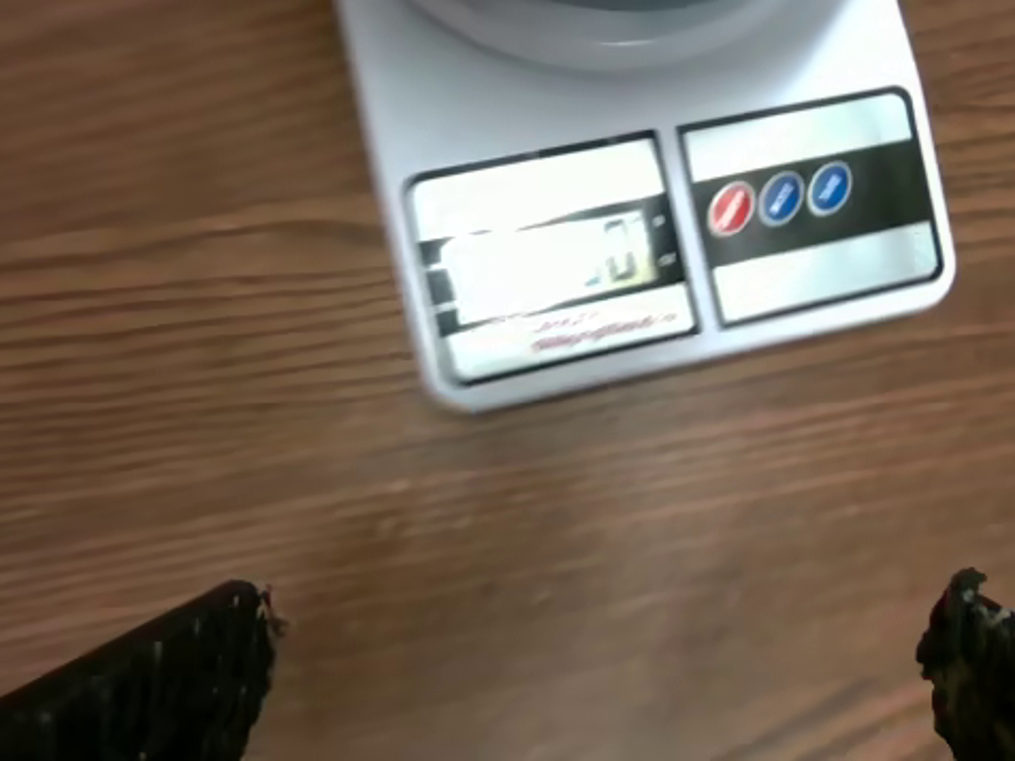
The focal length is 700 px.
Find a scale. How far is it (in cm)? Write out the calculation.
Location: (662, 192)
Opposite edges: (382, 208), (921, 98)
Span in the image = sqrt((921 - 382)**2 + (208 - 98)**2) = 550 px
Real span ~ 15.3 cm
Depth = focal length * real span / span in the image = 700 * 15.3 / 550 = 19.5 cm
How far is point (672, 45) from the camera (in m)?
0.173
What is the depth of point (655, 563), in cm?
19.4
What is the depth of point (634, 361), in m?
0.185
